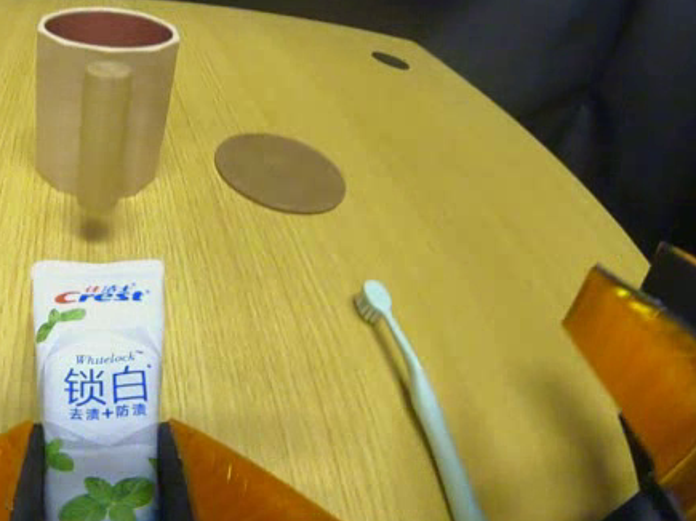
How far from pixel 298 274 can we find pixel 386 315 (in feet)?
0.171

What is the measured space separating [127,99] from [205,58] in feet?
0.893

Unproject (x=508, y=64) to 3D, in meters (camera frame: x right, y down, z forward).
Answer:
(0.328, -0.370, 0.848)

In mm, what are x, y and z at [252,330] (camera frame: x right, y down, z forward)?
(-42, 36, 229)

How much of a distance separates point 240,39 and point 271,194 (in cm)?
29.5

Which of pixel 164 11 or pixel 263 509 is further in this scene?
pixel 164 11

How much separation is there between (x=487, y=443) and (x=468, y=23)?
2.431ft

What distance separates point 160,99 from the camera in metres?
0.230

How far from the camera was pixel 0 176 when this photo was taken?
226mm

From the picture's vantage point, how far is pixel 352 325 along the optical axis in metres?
0.257

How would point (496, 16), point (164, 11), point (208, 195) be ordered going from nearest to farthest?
point (208, 195), point (164, 11), point (496, 16)

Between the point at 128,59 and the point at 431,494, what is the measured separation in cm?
25.9

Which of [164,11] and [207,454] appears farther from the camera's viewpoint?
[164,11]

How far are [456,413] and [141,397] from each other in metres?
0.174

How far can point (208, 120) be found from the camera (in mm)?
343

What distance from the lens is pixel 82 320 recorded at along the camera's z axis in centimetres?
11.6

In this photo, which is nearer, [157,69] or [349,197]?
[157,69]

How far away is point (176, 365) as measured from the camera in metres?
0.199

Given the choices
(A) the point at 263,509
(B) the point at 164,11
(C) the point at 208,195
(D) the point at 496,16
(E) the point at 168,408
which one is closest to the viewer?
(A) the point at 263,509

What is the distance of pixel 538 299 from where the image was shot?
1.124 feet

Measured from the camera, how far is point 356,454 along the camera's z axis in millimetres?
208

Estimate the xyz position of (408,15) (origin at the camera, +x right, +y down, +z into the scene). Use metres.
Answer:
(0.130, -0.401, 0.703)

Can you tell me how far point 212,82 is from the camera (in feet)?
1.284
